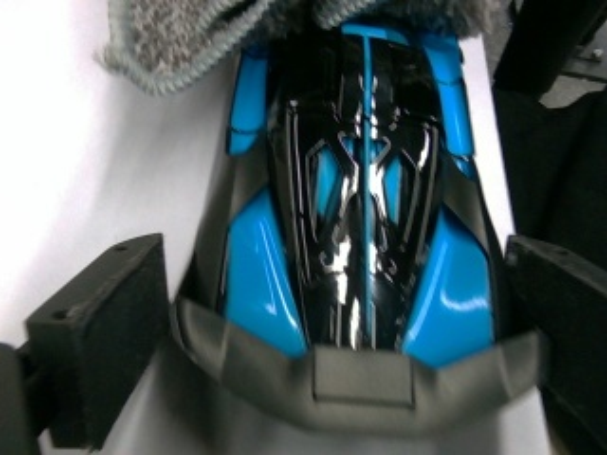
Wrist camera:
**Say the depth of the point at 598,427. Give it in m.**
0.067m

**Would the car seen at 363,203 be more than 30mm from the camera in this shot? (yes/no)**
yes

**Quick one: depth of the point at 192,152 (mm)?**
123mm

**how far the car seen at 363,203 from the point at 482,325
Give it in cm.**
3.0cm

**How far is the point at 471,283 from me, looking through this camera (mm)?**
74mm

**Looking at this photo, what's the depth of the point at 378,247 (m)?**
0.073m

